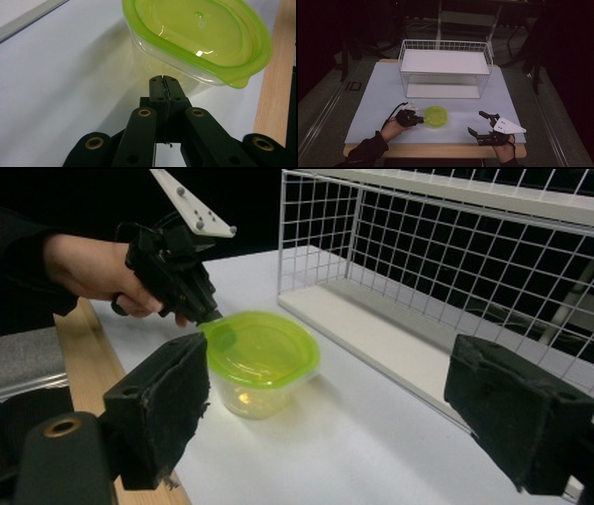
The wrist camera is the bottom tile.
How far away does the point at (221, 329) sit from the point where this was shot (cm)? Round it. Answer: 30 centimeters.
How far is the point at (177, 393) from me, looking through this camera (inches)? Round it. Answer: 3 inches.
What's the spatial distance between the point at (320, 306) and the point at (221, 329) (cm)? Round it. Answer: 19 centimeters.
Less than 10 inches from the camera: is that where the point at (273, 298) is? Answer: Nope.
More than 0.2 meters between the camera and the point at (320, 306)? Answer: Yep.
